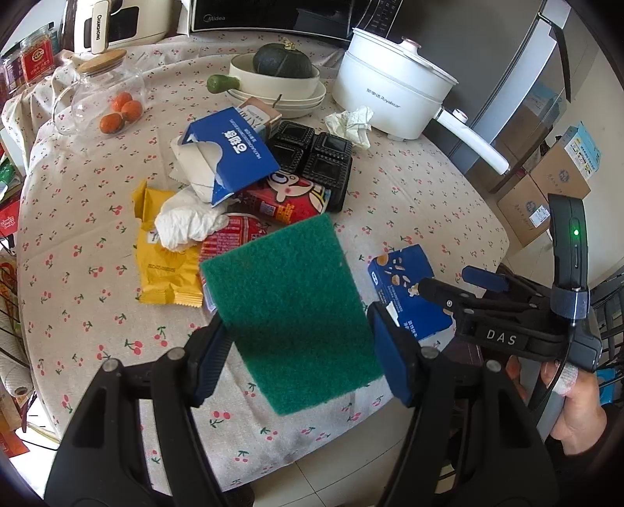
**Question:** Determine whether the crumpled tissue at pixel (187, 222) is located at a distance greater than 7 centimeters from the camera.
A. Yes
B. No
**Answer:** A

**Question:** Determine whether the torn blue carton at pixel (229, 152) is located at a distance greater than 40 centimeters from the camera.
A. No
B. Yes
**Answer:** A

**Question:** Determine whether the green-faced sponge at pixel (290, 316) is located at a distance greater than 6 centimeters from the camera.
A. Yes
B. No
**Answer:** A

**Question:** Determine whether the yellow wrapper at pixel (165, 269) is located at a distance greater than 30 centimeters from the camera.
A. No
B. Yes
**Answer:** A

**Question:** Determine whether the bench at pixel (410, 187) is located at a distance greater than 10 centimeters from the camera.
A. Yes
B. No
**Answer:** A

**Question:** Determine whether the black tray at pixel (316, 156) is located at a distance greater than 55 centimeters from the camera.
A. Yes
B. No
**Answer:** B

